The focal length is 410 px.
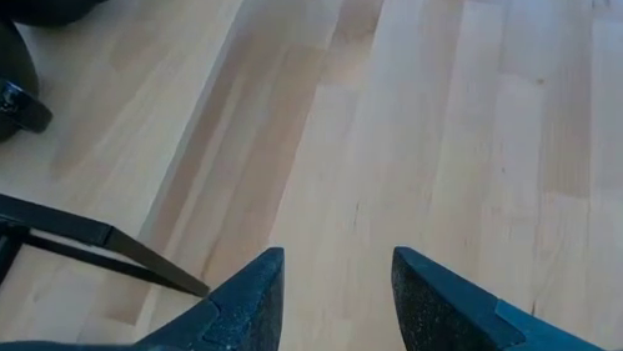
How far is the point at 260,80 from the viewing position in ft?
1.522

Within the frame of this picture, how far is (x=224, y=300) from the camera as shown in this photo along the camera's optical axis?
7.2 centimetres

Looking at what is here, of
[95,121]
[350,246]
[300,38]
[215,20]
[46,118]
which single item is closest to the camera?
[46,118]

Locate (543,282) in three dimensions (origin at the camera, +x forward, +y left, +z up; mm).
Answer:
(356, -204, -95)

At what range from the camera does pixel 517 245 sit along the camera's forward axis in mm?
371

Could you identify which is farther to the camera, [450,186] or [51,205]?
[450,186]

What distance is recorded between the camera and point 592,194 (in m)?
0.388

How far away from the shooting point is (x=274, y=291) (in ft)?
0.274

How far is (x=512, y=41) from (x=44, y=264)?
552 millimetres

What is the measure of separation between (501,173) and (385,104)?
13.6 centimetres

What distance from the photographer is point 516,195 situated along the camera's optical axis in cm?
39.1

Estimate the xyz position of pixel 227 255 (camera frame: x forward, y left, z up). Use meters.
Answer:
(0.380, 0.080, -0.076)

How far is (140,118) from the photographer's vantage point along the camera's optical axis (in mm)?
269

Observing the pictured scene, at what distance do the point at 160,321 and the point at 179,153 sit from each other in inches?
7.15

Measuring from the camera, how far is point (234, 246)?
383 millimetres

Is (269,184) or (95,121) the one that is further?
(269,184)

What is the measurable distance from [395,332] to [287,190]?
0.542ft

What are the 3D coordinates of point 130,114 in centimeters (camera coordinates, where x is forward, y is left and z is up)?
(27.1, 12.3, 4.1)

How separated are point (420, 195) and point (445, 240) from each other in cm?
4.9

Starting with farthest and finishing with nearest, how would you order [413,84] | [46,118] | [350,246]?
[413,84] → [350,246] → [46,118]

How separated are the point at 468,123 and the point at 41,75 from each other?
0.386 metres

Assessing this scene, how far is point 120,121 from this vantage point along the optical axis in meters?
0.269

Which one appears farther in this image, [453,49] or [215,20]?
[453,49]
